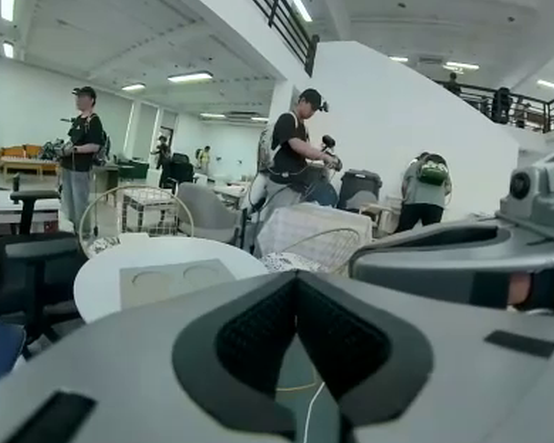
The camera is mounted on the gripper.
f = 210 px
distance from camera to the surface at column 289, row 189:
5.4 feet
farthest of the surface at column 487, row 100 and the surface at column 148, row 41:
the surface at column 487, row 100
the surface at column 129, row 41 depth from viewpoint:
7.8 feet
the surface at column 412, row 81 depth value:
9.1 feet
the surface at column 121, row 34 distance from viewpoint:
7.1 feet
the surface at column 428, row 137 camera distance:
9.4 feet
